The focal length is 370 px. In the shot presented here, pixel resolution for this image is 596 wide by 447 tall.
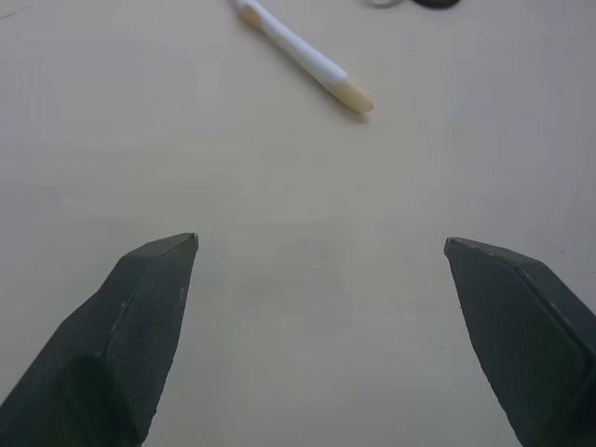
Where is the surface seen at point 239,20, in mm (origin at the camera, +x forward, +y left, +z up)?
(234, 37, 131)

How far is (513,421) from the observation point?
0.068m

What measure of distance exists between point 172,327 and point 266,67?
0.584 ft

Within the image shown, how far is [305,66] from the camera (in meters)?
0.212

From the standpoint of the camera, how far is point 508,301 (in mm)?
72

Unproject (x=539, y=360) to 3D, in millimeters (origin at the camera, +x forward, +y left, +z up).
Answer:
(64, -42, -24)

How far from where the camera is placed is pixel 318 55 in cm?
20.9

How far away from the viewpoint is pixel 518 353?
68 mm

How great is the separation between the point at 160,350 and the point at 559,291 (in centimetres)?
7.7

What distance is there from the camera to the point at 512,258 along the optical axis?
77 millimetres

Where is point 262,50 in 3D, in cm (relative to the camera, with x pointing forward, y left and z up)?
(22.1, 2.2, 10.6)

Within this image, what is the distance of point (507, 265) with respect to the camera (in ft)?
0.245

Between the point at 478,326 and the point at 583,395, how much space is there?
0.088 ft

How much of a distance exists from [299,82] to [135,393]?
18.6 centimetres

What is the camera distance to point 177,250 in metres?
0.086

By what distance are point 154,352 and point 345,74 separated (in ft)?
0.580

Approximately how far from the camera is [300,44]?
21.6 centimetres
